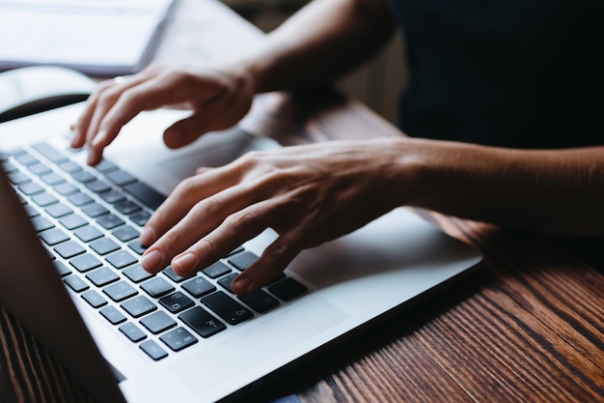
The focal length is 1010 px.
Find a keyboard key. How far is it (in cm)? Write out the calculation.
Position in the image: (227, 307)
Edge pixels: (204, 297), (248, 318)
Size in the image = sqrt((248 - 204)**2 + (318 - 297)**2) = 49 px
Physical size ~ 2.4 cm
Depth = focal length * physical size / size in the image = 1010 * 2.4 / 49 = 49.5 cm
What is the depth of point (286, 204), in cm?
54.1
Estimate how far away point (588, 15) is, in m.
0.70
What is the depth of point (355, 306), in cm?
50.1
